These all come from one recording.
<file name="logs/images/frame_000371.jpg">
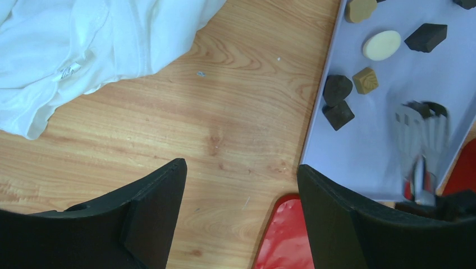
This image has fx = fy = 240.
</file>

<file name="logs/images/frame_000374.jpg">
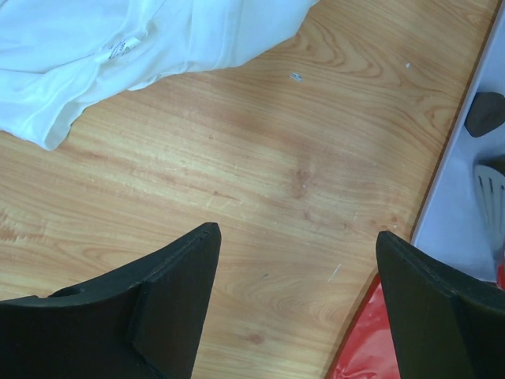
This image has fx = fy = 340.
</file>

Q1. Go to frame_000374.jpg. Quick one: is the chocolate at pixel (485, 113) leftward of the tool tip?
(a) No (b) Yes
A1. a

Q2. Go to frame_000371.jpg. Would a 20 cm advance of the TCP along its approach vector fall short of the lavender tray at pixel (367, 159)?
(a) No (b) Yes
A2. a

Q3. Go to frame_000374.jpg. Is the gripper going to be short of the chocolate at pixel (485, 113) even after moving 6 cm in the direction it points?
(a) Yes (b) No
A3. a

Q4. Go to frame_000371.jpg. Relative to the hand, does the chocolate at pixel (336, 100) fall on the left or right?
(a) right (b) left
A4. a

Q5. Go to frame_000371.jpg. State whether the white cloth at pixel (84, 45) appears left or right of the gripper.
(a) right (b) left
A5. b

